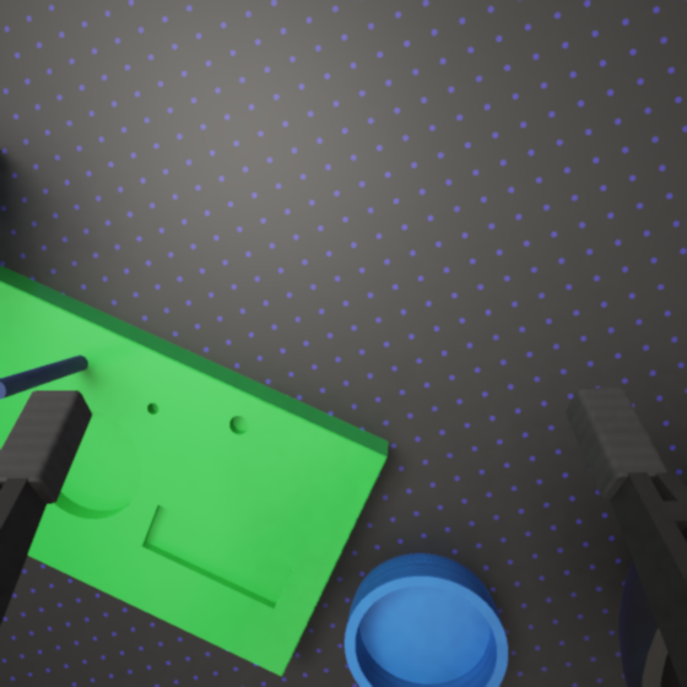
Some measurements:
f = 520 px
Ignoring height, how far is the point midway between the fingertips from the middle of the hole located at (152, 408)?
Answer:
about 87 millimetres
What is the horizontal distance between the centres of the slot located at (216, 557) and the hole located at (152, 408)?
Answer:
about 65 millimetres
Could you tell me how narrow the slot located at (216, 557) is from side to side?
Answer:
about 21 millimetres
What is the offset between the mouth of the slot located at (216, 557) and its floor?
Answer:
about 4 millimetres
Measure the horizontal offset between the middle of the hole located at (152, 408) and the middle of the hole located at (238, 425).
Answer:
about 35 millimetres
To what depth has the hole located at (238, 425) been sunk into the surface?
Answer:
about 5 millimetres
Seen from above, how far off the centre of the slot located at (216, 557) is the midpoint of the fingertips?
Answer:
about 108 millimetres
